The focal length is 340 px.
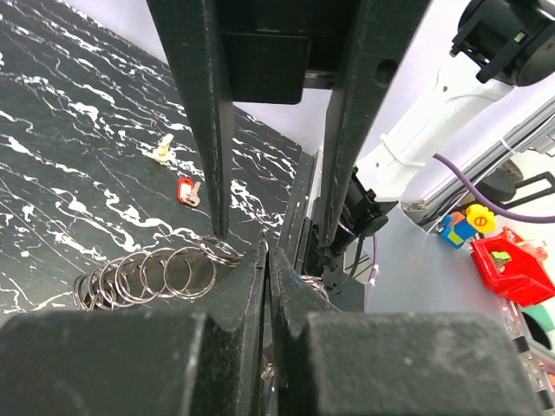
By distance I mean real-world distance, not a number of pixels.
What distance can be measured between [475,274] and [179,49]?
872 millimetres

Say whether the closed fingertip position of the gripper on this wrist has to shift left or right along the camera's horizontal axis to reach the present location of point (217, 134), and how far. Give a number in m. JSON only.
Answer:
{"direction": "left", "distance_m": 0.020}

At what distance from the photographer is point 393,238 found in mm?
710

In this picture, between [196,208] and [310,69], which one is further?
[196,208]

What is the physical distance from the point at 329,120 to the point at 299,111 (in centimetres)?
61.1

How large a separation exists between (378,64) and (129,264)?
13.88 inches

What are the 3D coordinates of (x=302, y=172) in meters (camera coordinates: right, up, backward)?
(0.064, 0.080, -0.705)

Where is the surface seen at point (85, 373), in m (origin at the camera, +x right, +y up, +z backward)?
(-0.017, -0.015, -0.030)

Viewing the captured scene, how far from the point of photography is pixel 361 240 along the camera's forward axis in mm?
520

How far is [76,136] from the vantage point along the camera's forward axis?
1.524 ft

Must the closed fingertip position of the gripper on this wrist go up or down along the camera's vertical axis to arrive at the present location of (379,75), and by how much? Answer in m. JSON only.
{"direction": "up", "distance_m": 0.068}

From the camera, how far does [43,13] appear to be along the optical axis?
608 millimetres

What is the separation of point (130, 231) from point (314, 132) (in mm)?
495

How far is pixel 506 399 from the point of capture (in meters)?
0.029

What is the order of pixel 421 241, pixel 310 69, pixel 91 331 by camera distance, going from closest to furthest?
pixel 91 331 < pixel 310 69 < pixel 421 241

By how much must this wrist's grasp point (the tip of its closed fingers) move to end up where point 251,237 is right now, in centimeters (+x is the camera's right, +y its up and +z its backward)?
(-2.8, -2.1, -36.1)

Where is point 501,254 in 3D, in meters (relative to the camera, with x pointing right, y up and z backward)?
(0.556, -0.105, -0.810)

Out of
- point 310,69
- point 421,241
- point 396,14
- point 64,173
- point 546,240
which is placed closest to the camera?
point 396,14

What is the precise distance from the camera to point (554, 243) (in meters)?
2.333

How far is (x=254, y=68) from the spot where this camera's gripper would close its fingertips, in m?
0.085

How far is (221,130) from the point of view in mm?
141

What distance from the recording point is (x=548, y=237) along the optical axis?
7.793ft

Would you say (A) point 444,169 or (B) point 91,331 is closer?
(B) point 91,331

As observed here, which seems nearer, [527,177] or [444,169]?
[444,169]

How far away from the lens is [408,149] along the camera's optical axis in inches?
16.50

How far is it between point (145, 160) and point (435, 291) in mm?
583

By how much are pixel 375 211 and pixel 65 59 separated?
556 mm
